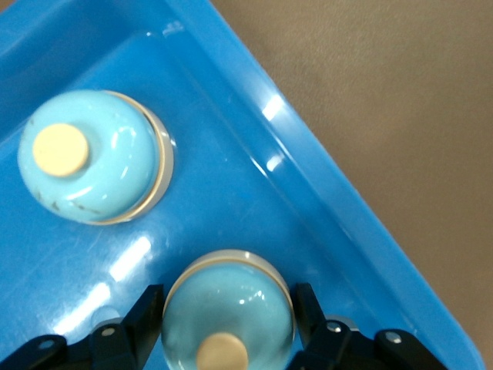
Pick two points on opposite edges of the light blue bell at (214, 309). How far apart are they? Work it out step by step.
Actual size ≈ 5.7 cm
Endpoints: (163, 309), (293, 309)
Apparent size = 293 − 163 = 130 px
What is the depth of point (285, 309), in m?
0.128
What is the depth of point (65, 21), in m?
0.128
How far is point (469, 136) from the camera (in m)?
0.152
